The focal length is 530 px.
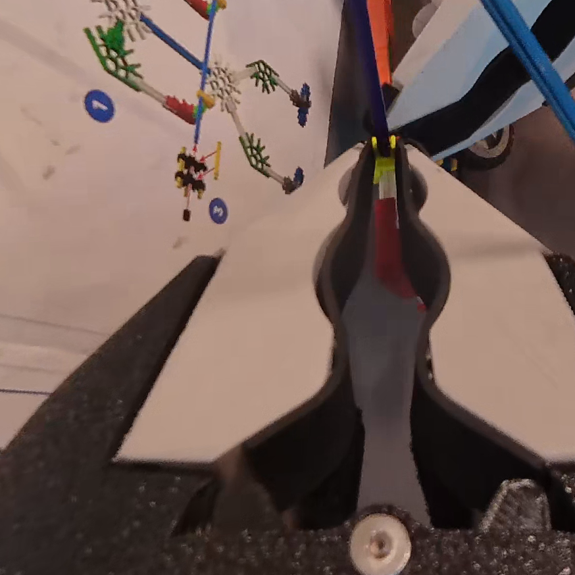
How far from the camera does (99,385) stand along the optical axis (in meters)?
0.08

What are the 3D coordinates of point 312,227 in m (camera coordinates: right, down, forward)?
(0.005, -0.013, 0.104)

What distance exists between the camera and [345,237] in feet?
0.33

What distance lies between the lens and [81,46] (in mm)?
113

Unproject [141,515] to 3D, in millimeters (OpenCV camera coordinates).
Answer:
(-15, 24, 67)

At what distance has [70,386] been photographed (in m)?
0.08

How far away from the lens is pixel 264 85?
0.525 feet

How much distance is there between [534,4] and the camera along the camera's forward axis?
0.13 metres

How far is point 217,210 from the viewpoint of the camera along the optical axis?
0.471ft

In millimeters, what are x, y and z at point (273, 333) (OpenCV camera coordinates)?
(-1, 6, 85)

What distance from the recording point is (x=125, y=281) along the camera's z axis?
122mm

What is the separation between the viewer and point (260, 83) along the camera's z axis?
15.8 cm
